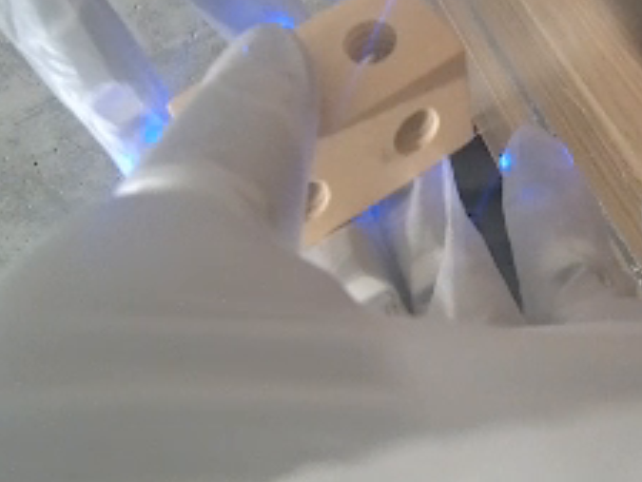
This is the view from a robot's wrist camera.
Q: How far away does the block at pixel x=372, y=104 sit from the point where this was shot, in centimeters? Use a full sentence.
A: The block at pixel x=372, y=104 appears at a camera distance of 12.4cm.
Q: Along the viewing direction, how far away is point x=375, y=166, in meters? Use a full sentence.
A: Point x=375, y=166 is at a depth of 0.133m.
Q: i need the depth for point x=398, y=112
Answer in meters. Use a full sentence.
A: Point x=398, y=112 appears at a camera distance of 0.127m.
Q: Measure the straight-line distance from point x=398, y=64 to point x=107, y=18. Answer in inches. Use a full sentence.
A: As the crow flies, point x=398, y=64 to point x=107, y=18 is 2.8in.
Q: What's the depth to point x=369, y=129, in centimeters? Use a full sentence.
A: The z-distance from the camera to point x=369, y=129 is 12.7cm.
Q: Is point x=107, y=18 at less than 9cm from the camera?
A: no
